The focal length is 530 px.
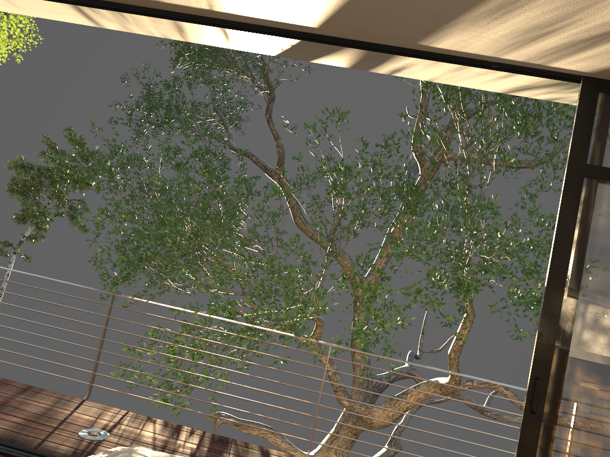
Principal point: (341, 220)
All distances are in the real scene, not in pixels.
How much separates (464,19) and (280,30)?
109cm

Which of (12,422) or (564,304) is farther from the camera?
(12,422)

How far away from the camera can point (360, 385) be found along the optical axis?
11.3 metres

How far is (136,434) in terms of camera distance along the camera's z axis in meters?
3.33

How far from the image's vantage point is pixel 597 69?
245cm

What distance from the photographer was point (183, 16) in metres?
2.90

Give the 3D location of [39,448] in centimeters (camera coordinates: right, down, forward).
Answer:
(-164, 124, 286)

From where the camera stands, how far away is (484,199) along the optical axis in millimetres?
6244

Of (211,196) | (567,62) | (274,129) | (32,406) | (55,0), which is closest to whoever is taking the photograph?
(567,62)

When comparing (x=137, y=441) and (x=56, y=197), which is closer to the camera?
(x=137, y=441)

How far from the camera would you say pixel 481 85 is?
3.31 meters

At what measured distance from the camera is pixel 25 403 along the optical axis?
3.45 m

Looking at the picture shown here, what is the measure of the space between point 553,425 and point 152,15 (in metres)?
3.00

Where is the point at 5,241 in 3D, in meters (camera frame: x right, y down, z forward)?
(-12.78, 0.79, 20.02)

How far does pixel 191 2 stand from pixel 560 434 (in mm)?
2742

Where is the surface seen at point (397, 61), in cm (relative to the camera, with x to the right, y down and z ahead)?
(32, -93, 307)

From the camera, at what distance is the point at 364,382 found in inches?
448

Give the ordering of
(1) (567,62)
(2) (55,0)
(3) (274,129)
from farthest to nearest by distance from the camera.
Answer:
(3) (274,129) → (2) (55,0) → (1) (567,62)

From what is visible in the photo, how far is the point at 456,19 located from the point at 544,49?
1.49 ft

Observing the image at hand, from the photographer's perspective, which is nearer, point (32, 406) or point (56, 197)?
point (32, 406)

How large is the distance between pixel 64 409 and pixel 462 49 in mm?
3330

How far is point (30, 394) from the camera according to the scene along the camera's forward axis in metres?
3.62

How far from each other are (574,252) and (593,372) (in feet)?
1.84
